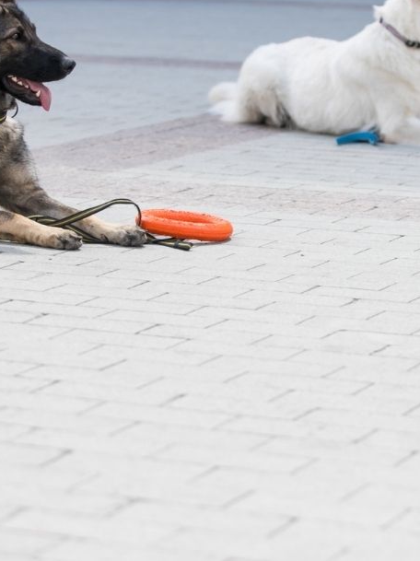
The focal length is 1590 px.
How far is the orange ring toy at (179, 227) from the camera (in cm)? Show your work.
Opposite edges: (137, 219), (233, 229)
True size ~ 37.4 cm
Size in pixels = sqrt((233 - 137)**2 + (229 - 219)**2) = 97 px
Depth = focal length * true size / size in pixels = 1590 * 37.4 / 97 = 613.1 cm
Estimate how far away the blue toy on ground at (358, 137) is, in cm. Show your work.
Opposite edges: (335, 139), (381, 139)
True size ~ 25.4 cm
Size in pixels = 381 - 335 = 46 px
Depth = focal length * true size / size in pixels = 1590 * 25.4 / 46 = 878.0 cm
